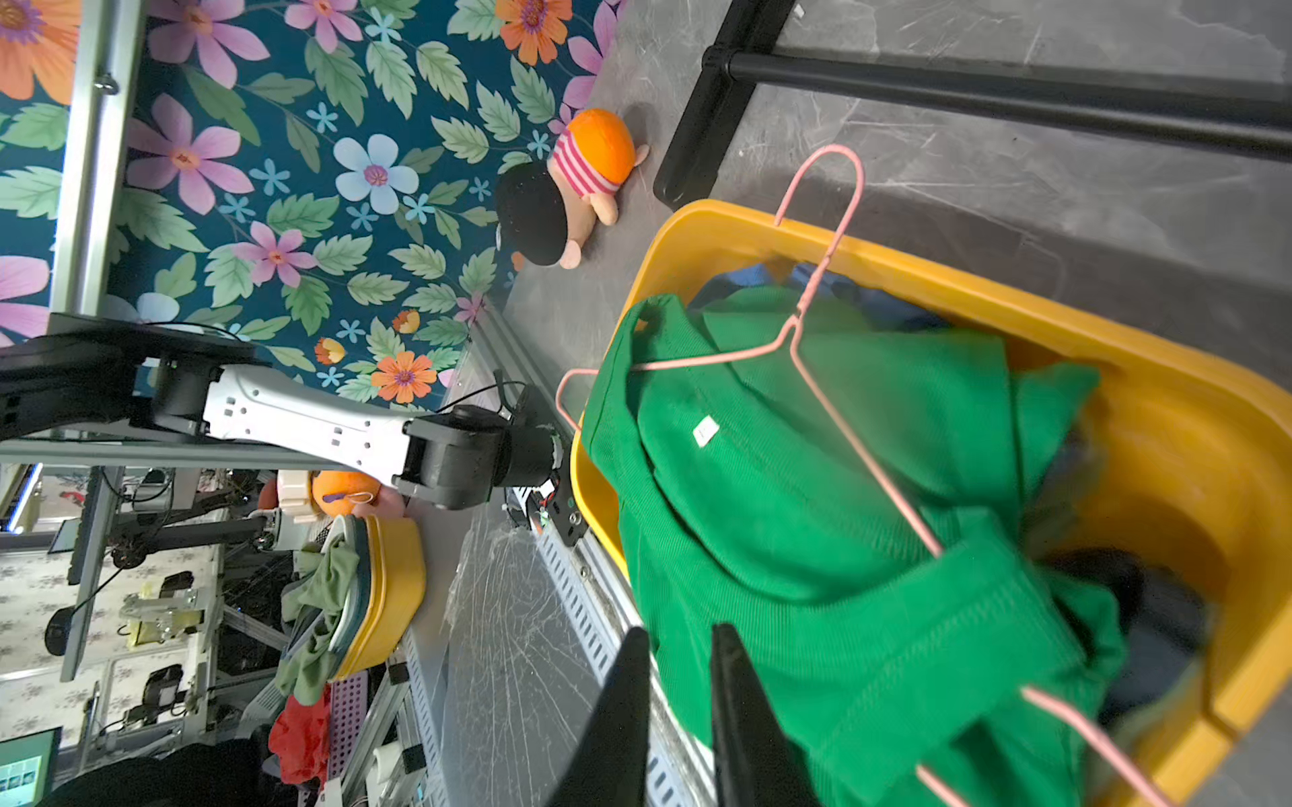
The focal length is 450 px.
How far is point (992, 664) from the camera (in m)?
0.142
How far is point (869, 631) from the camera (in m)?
0.163
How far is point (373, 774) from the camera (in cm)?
77.0
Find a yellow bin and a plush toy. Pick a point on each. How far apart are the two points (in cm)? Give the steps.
Yellow bin: at (1191, 424), depth ≈ 18.7 cm
Plush toy: at (554, 197), depth ≈ 49.2 cm
Gap across the image ≈ 40.1 cm
Depth gap = 49.2 - 18.7 = 30.5 cm
Total distance = √(gap across the image² + depth gap²) = √(40.1² + 30.5²) = 50.4 cm
